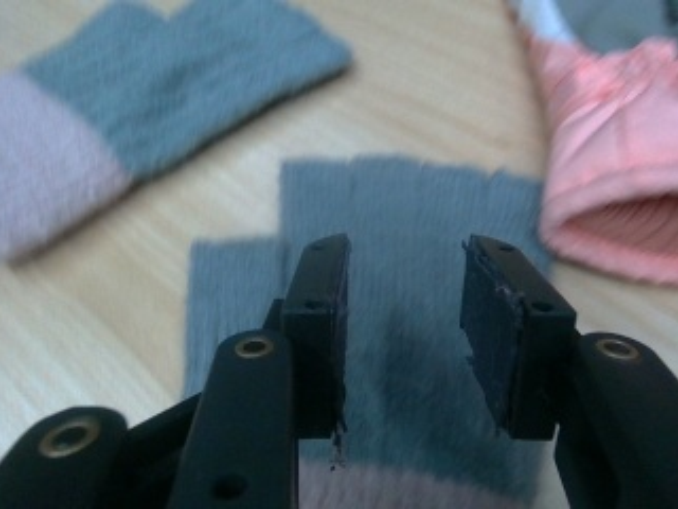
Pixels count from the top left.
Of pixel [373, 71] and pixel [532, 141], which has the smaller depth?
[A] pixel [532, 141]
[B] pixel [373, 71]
[A]
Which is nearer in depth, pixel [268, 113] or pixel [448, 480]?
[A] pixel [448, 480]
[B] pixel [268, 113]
[A]
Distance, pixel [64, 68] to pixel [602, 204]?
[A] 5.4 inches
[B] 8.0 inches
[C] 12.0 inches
[B]
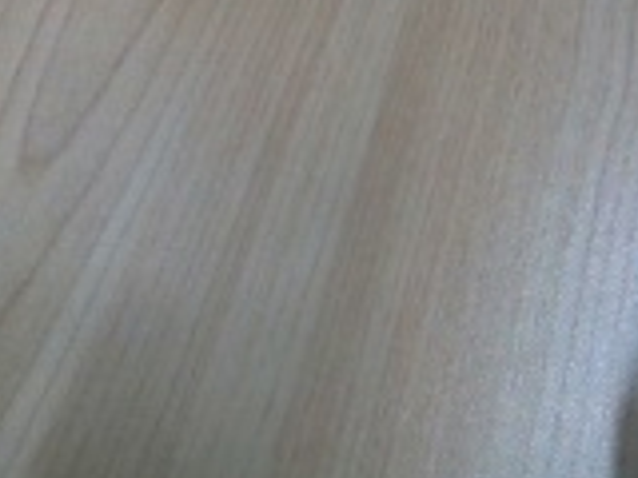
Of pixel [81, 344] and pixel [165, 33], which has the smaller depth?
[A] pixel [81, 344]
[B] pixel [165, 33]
[A]
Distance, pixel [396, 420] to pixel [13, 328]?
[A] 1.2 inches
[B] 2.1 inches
[B]
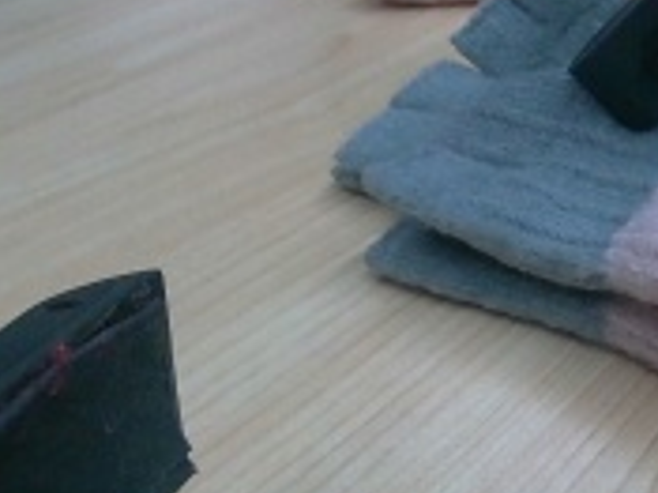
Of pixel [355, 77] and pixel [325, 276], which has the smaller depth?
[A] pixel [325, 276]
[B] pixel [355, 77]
[A]
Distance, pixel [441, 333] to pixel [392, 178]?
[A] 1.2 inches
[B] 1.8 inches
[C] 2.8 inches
[B]
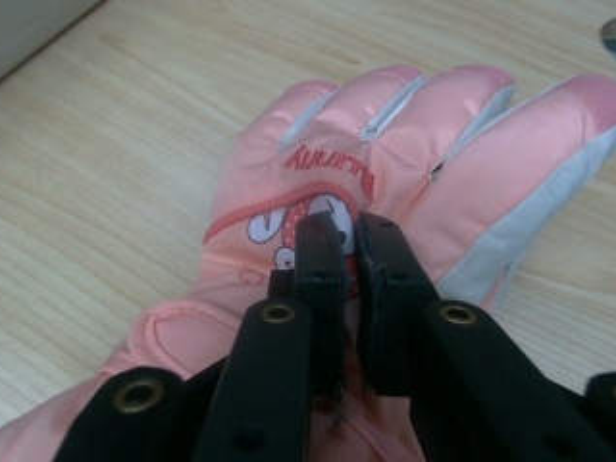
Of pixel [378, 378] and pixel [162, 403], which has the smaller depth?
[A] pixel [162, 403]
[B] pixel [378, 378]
[A]
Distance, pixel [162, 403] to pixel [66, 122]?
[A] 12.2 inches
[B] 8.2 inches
[B]
